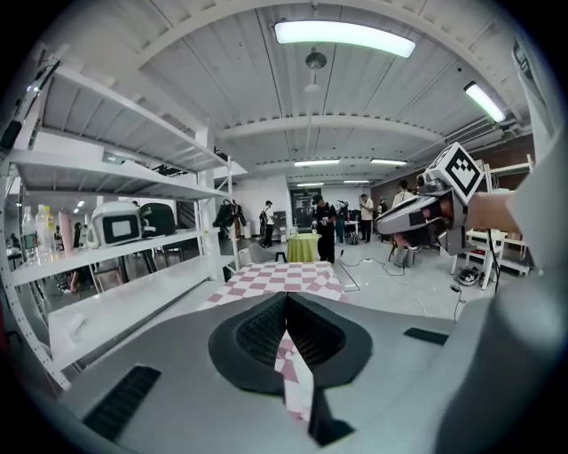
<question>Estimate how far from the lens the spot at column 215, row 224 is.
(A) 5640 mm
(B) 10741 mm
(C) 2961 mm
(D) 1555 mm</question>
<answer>D</answer>
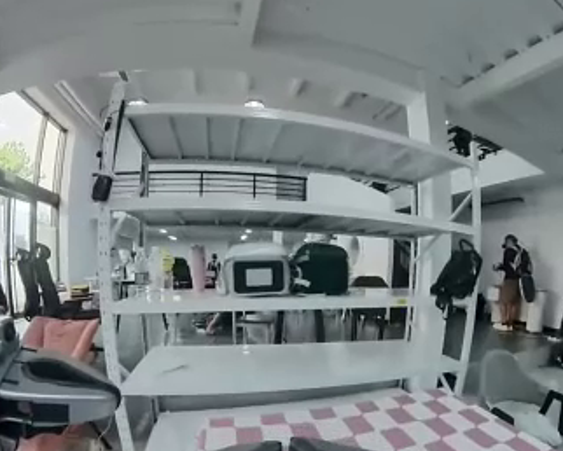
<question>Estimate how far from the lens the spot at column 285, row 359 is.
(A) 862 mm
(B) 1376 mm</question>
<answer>B</answer>
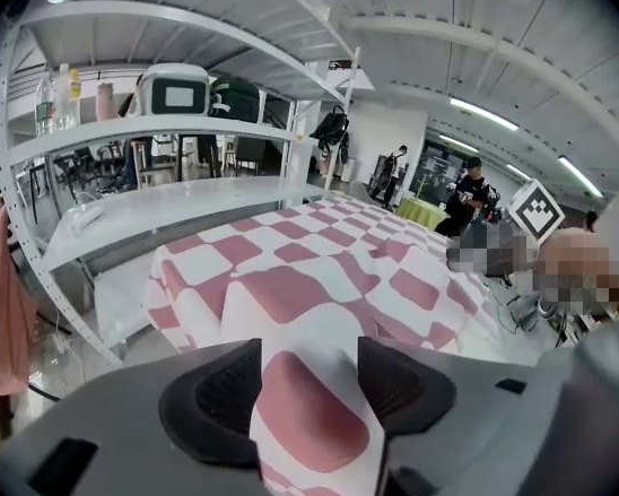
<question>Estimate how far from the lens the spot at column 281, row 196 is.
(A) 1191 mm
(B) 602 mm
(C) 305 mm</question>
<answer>A</answer>
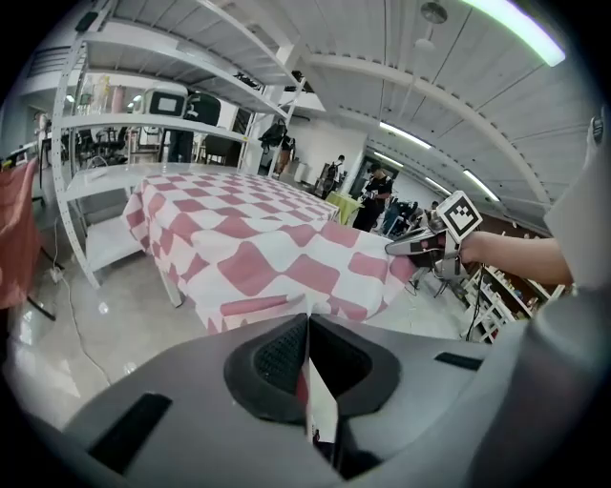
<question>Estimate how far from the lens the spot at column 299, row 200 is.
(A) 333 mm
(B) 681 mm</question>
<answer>B</answer>
